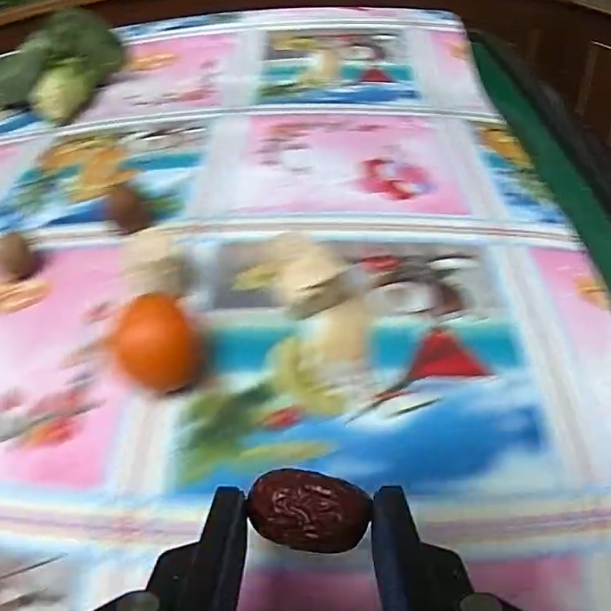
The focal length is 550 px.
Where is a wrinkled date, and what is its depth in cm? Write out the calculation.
Position in the image: (307, 509)
Edges: (300, 552), (315, 472)
Size in pixels = sqrt((315 - 300)**2 + (552 - 472)**2) = 81 px
Actual size ~ 1.8 cm
Distance = focal length * actual size / size in pixels = 550 * 1.8 / 81 = 12.2 cm
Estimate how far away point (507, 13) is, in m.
0.970
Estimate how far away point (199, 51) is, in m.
0.409
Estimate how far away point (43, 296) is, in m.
0.222
